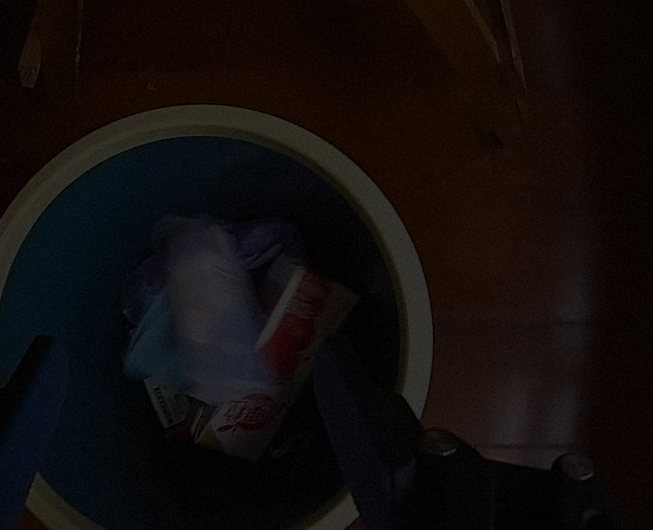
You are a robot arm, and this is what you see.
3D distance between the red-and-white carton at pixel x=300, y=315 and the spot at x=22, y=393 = 26.9 cm
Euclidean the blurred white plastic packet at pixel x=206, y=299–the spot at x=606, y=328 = 42.5 cm
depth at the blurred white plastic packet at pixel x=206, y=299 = 33.0 cm
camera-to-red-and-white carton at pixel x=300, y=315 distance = 34.6 cm
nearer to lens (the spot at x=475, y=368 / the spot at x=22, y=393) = the spot at x=22, y=393
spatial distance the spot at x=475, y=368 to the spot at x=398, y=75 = 31.3 cm
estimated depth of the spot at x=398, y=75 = 51.2 cm
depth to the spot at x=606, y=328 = 48.5 cm
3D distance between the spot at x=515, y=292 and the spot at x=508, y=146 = 15.0 cm
